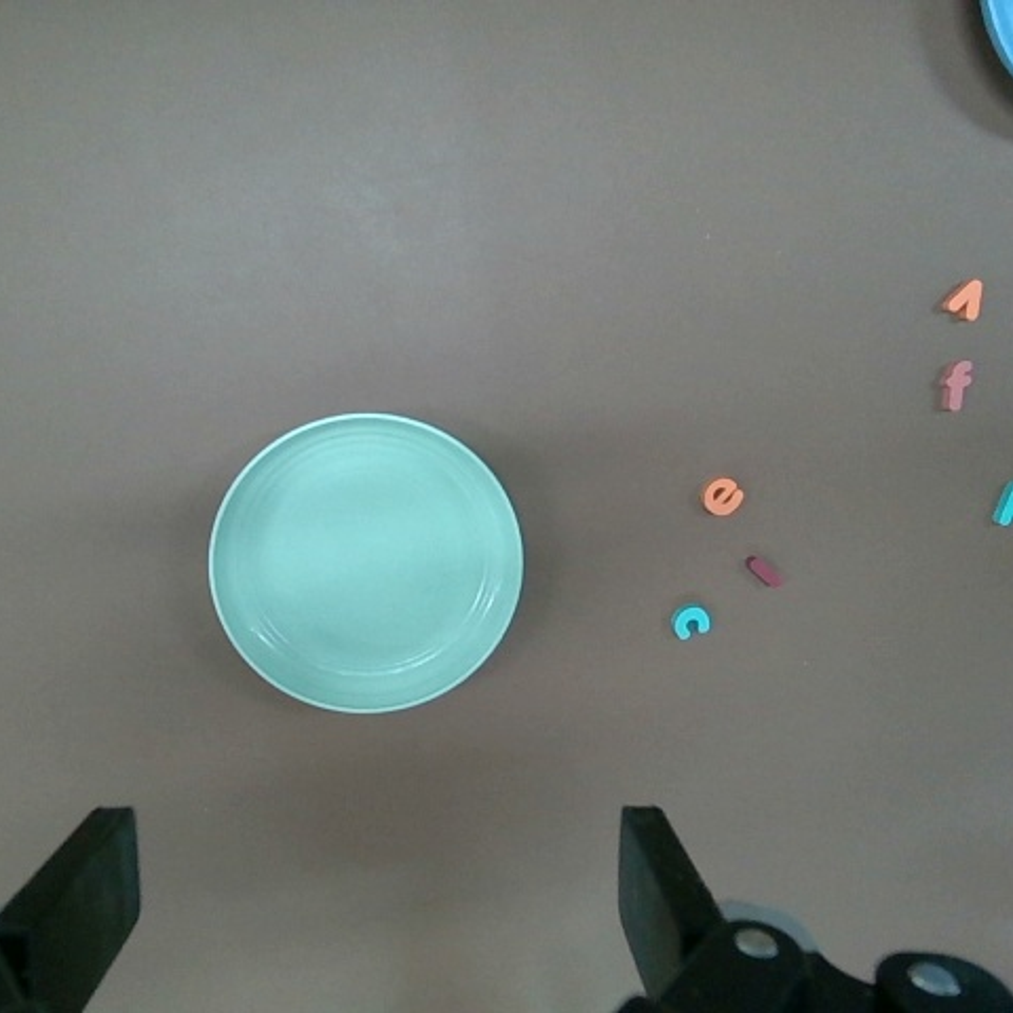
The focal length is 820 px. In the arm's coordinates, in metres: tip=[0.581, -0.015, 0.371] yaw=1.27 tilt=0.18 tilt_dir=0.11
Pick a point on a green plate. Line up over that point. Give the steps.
Green plate: pixel (368, 558)
Where the gripper would land: (374, 468)
Error right in the image ≈ -0.006 m
Error up in the image ≈ -0.059 m
Image right, in the arm's axes = (cos(yaw), sin(yaw)) = (cos(1.27), sin(1.27)) = (0.296, 0.955)
Image up, in the arm's axes = (-sin(yaw), cos(yaw)) = (-0.955, 0.296)
Move = error right × image right + error up × image up = -0.006 × (0.296, 0.955) + (-0.059) × (-0.955, 0.296) = (0.055, -0.023) m
Target = tip + move = (0.581, -0.015) + (0.055, -0.023) = (0.636, -0.038) m
Distance to move = √(0.055² + (-0.023)²) = 0.060 m
Lined up before moving (within 0.02 m)? 0.060 ≥ 0.02, so no
